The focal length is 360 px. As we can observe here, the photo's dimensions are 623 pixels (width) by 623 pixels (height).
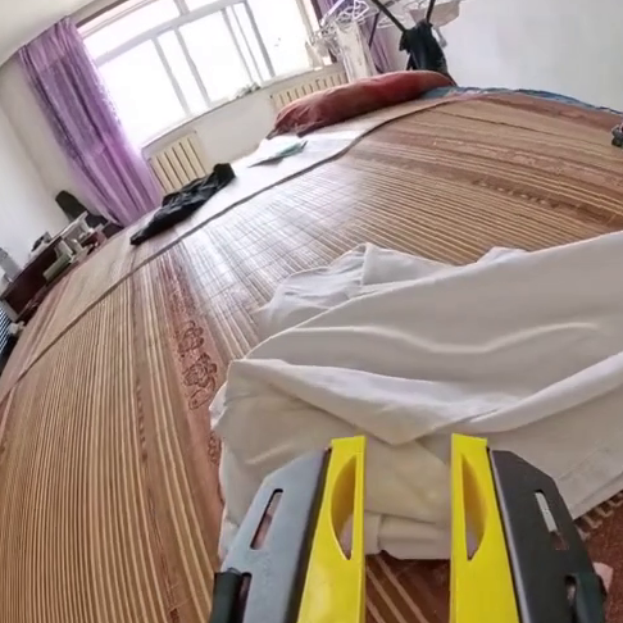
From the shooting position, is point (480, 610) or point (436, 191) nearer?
point (480, 610)

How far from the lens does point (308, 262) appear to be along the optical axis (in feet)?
1.86

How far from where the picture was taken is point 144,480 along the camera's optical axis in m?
0.36

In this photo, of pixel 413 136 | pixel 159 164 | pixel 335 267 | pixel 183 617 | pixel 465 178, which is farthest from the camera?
pixel 159 164

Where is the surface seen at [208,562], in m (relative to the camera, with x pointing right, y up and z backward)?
(-0.097, -0.194, -0.248)

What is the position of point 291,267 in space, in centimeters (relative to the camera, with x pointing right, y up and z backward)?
(-3.1, 6.8, -57.6)

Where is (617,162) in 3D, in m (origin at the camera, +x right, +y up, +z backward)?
(0.508, 0.324, -0.499)

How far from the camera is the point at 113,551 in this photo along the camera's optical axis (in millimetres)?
304

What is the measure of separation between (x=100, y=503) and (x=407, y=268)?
0.46m

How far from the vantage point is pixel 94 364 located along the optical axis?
0.66 metres

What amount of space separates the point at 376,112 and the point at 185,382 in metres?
1.28

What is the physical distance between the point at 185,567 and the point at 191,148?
14.286 feet

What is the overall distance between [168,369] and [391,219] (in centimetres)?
39.9

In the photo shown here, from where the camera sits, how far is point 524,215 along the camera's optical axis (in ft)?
1.51

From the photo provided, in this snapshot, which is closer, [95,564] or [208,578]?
[208,578]

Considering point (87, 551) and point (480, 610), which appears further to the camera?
point (87, 551)

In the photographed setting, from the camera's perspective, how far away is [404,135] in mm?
923

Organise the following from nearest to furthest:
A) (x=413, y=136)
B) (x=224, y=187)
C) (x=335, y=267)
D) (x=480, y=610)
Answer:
(x=480, y=610), (x=335, y=267), (x=413, y=136), (x=224, y=187)

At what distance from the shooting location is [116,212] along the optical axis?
3.70 metres

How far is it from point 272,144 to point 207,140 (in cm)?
277.9

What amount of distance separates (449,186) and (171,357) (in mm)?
528

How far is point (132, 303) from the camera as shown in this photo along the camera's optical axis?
79.3 cm

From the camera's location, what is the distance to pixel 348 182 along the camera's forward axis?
804 mm
